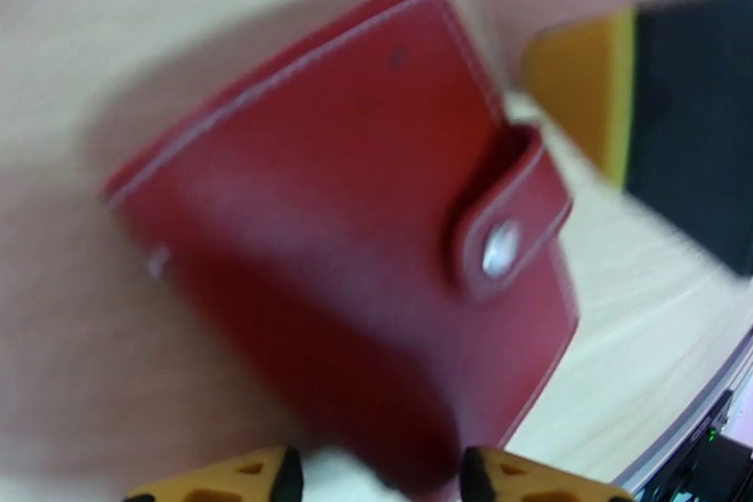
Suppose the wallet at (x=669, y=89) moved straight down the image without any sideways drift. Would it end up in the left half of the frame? No.
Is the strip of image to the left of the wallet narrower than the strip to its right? No.
